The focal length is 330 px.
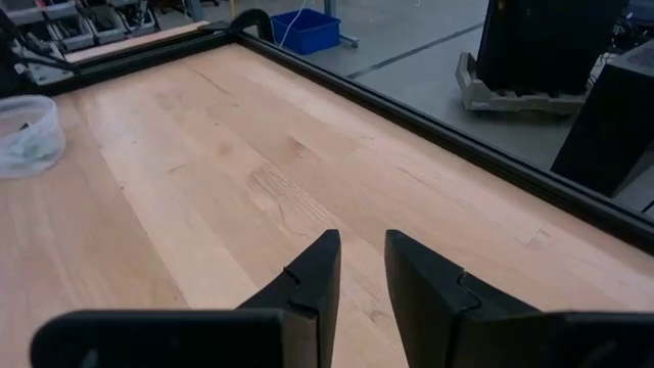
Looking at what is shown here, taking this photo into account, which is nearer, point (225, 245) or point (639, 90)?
point (225, 245)

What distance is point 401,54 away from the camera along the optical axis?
8.927 ft

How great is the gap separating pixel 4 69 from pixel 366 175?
1.755ft

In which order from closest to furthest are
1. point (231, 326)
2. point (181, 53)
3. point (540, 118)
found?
point (231, 326)
point (181, 53)
point (540, 118)

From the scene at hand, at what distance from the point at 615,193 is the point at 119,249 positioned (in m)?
1.91

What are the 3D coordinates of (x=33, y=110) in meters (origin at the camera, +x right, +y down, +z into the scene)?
(-0.355, -0.089, 0.392)

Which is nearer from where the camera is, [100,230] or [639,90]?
[100,230]

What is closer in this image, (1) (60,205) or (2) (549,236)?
(2) (549,236)

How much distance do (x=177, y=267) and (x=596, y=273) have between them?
0.33m

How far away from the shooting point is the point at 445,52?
8.961ft

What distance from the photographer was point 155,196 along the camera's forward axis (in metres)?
0.33

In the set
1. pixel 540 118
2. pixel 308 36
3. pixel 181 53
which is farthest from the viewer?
pixel 308 36

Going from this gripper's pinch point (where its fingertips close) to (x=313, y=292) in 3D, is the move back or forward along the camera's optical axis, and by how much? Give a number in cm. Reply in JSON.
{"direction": "back", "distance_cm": 4.5}

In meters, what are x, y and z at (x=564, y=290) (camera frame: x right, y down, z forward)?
(0.177, 0.080, 0.246)

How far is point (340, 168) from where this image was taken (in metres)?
0.36

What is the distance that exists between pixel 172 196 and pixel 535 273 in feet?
1.10

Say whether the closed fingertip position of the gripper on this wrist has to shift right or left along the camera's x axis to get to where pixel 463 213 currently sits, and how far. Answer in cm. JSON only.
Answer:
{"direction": "right", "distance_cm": 11.4}

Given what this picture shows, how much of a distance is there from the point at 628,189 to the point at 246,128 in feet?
6.17

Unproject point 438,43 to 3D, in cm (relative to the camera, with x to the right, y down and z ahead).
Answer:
(96.8, -124.4, 288.6)

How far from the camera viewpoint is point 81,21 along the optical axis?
5.660 feet

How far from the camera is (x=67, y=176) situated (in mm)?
361

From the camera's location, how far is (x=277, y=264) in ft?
0.89

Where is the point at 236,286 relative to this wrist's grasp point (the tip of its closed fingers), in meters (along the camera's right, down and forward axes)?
(-0.082, 0.061, 0.147)

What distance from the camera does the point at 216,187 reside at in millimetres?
340

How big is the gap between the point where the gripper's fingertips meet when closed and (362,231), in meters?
0.19

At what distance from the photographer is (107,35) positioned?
1.80 m

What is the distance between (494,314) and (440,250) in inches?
9.08
